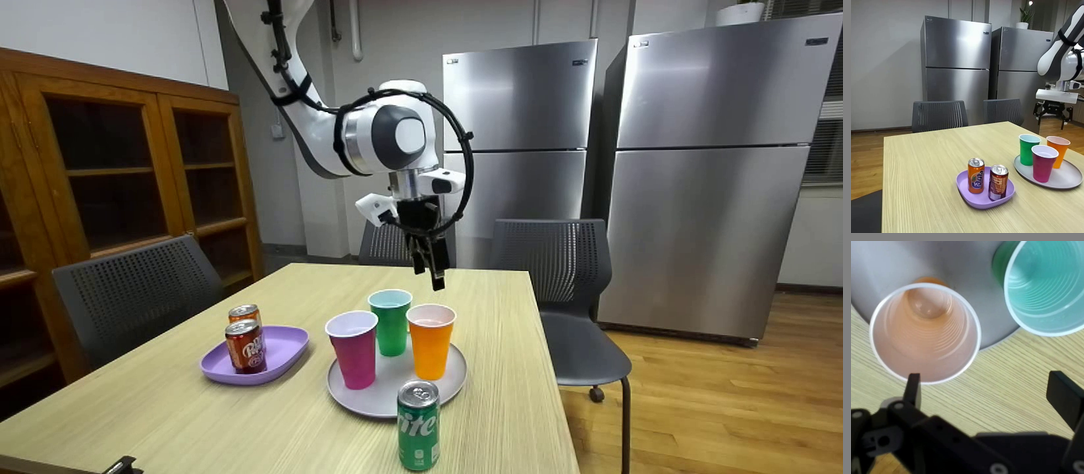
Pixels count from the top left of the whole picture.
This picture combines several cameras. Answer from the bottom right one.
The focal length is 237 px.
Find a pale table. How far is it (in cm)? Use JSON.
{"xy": [996, 396], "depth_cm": 38.0}
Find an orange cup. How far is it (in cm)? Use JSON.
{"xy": [926, 338], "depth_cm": 26.8}
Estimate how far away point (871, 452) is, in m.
0.112
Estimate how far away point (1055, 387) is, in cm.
15.1
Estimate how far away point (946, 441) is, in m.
0.086
